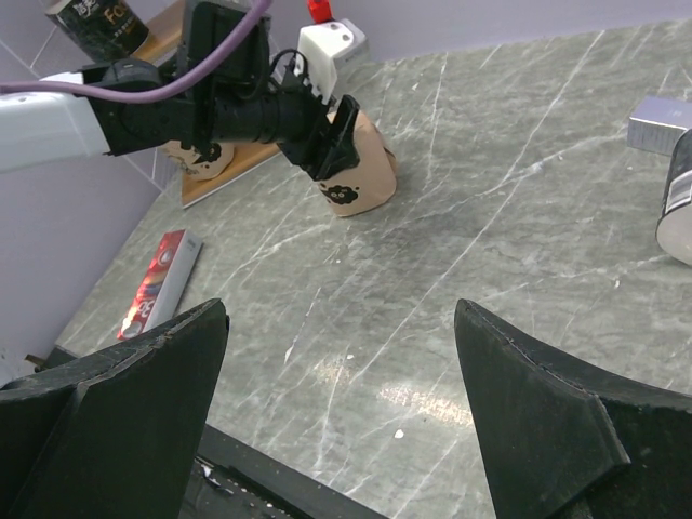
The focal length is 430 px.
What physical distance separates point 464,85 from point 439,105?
0.051 metres

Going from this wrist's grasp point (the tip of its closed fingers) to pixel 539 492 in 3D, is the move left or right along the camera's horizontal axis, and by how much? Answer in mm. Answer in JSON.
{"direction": "right", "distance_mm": 40}

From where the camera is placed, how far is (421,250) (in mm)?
539

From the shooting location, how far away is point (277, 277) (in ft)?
2.028

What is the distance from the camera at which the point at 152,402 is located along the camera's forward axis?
96 mm

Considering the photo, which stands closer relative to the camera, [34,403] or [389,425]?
[34,403]

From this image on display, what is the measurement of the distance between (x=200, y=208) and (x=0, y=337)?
402 mm

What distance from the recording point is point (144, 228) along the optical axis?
2.781 ft

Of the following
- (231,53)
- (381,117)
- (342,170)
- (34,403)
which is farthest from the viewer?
(381,117)

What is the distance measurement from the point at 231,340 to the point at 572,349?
0.423 metres

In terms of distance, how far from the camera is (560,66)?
0.615 meters

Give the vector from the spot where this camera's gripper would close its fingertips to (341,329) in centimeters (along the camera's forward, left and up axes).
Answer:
(37.6, 1.1, -7.0)

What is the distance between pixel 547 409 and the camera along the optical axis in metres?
0.076

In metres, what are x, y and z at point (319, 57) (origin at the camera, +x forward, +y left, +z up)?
(0.398, 0.033, 0.188)

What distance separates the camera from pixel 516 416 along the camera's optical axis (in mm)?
91

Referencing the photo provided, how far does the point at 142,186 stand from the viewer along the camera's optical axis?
0.901 metres

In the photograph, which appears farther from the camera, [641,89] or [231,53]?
[641,89]

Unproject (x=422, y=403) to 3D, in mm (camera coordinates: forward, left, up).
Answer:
(434, -70, -150)

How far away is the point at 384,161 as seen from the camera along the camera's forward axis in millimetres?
576

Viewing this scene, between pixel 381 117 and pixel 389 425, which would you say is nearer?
pixel 389 425

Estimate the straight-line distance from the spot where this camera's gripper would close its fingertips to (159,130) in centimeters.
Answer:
28.6

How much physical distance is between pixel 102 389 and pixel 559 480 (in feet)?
0.271

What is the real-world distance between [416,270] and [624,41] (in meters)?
0.446

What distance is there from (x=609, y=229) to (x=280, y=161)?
21.29 inches

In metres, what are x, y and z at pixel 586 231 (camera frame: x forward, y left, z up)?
(0.462, -0.255, 0.028)

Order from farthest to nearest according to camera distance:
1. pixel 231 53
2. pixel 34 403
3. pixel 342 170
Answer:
pixel 342 170 → pixel 231 53 → pixel 34 403

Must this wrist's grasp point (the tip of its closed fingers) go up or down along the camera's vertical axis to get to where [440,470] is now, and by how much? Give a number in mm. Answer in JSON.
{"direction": "down", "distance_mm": 180}
